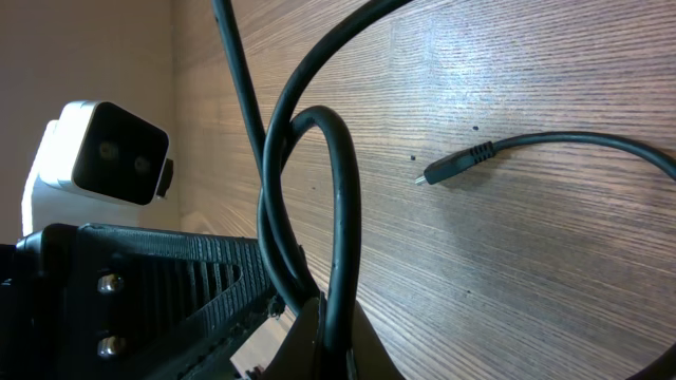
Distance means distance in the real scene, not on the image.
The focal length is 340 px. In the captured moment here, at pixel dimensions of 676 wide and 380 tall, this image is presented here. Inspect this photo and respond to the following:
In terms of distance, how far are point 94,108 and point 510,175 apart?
8.54 inches

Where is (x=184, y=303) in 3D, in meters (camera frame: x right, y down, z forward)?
(-0.053, 0.040, 0.120)

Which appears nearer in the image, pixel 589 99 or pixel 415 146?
pixel 589 99

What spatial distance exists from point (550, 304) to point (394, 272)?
0.12 metres

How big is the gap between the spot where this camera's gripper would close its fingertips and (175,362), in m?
0.06

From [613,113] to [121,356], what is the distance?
0.746 feet

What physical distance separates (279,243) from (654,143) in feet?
0.55

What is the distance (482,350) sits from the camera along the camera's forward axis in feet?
0.73

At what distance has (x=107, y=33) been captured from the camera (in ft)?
2.09

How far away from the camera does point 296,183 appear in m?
0.38

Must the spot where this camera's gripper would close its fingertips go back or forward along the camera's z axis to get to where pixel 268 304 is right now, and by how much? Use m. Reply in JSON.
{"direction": "forward", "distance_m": 0.025}

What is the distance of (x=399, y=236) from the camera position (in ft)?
0.89

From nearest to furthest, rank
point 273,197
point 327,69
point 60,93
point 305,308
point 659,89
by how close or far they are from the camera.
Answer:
point 305,308, point 273,197, point 659,89, point 327,69, point 60,93

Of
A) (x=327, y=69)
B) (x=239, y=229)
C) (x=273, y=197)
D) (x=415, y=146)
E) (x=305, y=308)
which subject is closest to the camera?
(x=305, y=308)

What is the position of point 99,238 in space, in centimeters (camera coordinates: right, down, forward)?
(-8.6, 1.8, 12.4)

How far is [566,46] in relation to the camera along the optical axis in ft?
0.56

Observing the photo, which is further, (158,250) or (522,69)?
(522,69)

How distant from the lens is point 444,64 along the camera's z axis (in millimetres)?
227

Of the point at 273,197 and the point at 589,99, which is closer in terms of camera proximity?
the point at 273,197

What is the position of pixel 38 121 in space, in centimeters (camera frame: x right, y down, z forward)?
(-52.5, -12.0, 60.0)

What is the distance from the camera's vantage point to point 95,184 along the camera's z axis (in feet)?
0.48

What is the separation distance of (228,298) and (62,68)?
716mm

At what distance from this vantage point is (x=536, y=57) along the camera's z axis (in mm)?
183

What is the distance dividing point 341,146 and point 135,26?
760mm

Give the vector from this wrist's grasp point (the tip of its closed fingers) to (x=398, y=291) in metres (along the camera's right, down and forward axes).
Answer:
(0.052, 0.048, 0.181)

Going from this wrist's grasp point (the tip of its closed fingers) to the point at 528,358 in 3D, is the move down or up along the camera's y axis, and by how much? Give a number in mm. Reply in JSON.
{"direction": "down", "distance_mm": 65}

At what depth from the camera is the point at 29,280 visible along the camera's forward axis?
0.379 ft
